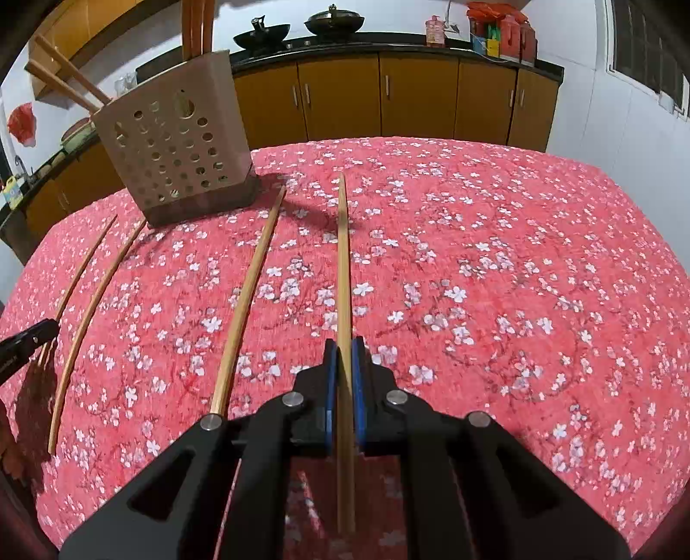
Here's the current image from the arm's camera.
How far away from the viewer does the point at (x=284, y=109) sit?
1093 millimeters or so.

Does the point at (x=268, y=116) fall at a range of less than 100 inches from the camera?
Yes.

